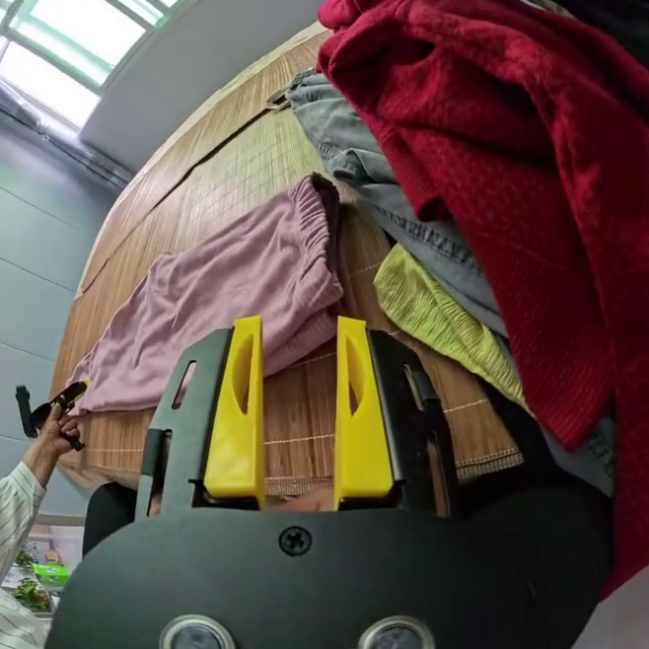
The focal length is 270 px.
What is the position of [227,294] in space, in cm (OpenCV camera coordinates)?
(-16.1, -5.1, 43.9)

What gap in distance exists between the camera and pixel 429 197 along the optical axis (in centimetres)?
20.7

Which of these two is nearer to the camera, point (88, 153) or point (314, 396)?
point (314, 396)

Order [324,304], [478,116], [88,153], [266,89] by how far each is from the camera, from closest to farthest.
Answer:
[478,116]
[324,304]
[266,89]
[88,153]

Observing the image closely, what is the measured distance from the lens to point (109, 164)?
197.2cm

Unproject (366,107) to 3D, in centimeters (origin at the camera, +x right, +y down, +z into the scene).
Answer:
(4.5, -21.3, 22.1)

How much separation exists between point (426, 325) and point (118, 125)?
3.013 meters

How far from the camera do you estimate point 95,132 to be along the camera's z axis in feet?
5.503

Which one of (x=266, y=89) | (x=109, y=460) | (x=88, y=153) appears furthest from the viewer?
(x=88, y=153)

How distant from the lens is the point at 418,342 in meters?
0.264

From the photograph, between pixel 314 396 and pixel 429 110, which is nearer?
pixel 429 110

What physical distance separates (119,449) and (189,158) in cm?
108.8

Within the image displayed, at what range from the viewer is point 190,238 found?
63.7 cm

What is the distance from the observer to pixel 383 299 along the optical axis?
288mm

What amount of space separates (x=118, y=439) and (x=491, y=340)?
28.88 inches

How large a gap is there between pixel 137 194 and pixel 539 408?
1.896m

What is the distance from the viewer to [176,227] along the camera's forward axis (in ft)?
2.380

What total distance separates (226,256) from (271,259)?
11.2 centimetres

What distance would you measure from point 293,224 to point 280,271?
7.4cm

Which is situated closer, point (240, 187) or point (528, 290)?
point (528, 290)

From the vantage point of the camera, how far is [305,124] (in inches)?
17.30

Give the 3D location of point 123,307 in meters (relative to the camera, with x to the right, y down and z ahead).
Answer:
(-0.516, -0.048, 0.594)

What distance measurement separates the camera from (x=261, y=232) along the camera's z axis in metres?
0.429
